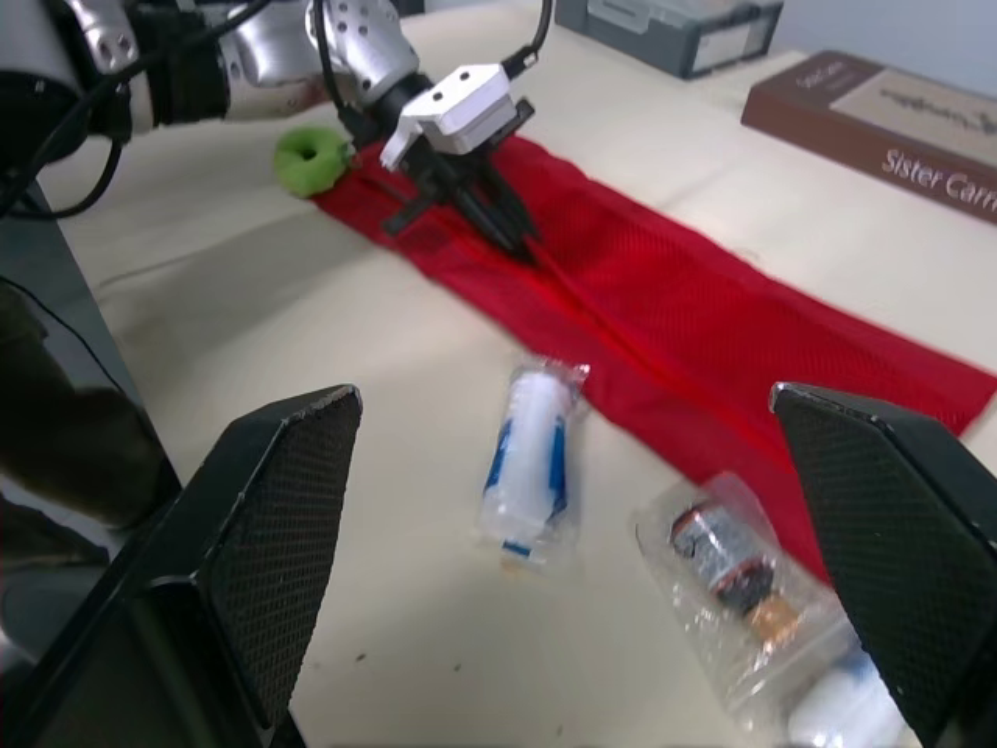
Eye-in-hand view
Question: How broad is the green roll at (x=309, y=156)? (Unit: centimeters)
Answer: I'd put it at 5.4 cm.

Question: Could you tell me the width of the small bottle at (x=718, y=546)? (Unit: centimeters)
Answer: Roughly 2.9 cm.

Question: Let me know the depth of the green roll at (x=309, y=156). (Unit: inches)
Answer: Roughly 18.7 in.

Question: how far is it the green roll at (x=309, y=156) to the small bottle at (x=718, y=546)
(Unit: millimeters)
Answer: Around 403 mm.

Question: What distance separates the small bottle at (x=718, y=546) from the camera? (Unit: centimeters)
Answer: It's about 27.1 cm away.

